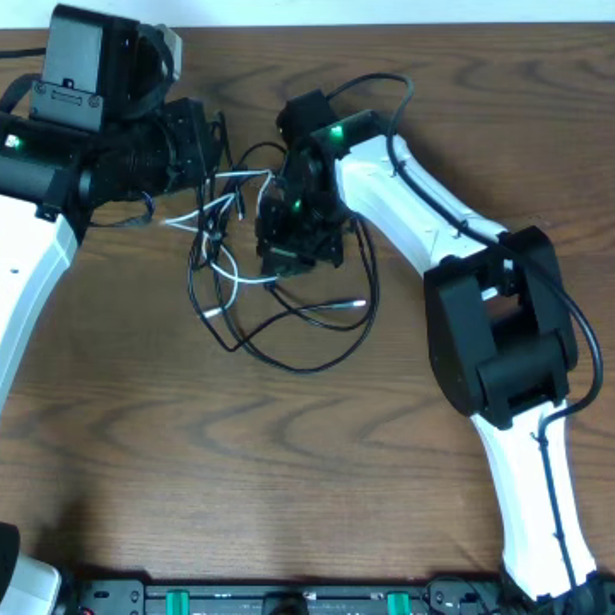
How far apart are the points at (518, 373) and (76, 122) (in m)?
0.36
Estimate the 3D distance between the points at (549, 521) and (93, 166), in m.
0.46
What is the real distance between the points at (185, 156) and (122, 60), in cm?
10.8
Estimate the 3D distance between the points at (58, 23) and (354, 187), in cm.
30.4
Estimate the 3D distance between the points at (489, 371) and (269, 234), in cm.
34.0
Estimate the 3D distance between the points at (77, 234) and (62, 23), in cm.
13.6
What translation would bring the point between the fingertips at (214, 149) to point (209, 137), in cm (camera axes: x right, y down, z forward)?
-0.4, -0.6, -2.4
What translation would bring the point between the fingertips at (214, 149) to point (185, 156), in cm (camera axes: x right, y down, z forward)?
-2.2, 2.5, -9.9
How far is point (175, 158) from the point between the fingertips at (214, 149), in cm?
10.6
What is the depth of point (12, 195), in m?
0.46
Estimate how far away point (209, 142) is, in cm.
69.4
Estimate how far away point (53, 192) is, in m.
0.46
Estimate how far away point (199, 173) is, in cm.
61.4
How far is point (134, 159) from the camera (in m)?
0.58
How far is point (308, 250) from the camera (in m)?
0.86
